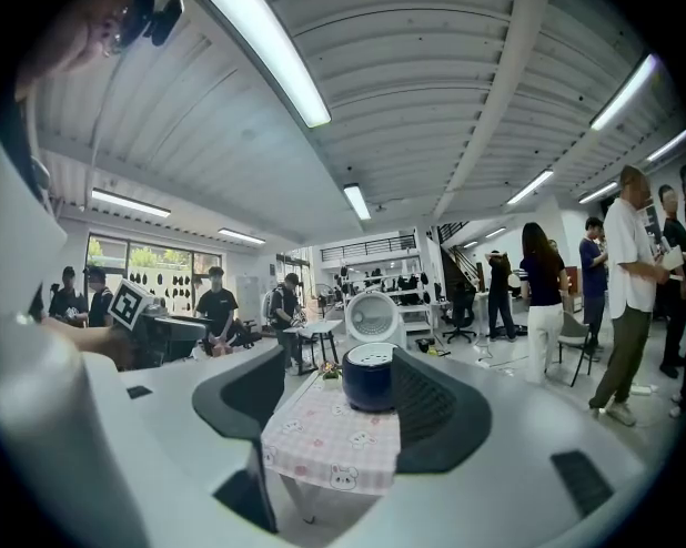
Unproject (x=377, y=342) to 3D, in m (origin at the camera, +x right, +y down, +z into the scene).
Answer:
(0.176, 0.345, 0.807)

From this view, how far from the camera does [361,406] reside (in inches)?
22.44

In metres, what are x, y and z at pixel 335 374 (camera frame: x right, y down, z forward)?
(-0.035, 0.510, 0.781)

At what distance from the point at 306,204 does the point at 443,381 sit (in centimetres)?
327.5

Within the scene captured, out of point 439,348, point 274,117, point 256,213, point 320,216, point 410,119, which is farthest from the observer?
point 320,216

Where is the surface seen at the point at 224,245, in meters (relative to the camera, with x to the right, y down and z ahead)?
(-3.355, -0.785, 4.121)

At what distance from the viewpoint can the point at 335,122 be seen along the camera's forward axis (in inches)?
52.89

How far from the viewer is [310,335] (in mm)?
2168

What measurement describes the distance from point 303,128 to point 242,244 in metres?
4.310

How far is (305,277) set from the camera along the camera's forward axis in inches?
180.04

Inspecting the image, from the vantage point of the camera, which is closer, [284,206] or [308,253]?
[284,206]

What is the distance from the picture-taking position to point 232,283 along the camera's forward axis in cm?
418.0

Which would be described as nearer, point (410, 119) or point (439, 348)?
point (410, 119)

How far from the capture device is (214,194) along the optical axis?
84.12 inches

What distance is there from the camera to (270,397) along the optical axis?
0.084 m

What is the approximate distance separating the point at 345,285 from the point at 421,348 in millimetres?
2218

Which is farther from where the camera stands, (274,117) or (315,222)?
(315,222)

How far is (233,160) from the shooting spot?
5.192 ft

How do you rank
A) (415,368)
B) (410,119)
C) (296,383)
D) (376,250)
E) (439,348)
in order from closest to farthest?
1. (415,368)
2. (410,119)
3. (296,383)
4. (439,348)
5. (376,250)

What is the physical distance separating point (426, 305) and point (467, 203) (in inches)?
99.33

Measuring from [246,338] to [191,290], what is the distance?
206.8cm

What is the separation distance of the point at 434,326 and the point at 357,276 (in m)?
2.227

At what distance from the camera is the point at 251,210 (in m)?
2.853
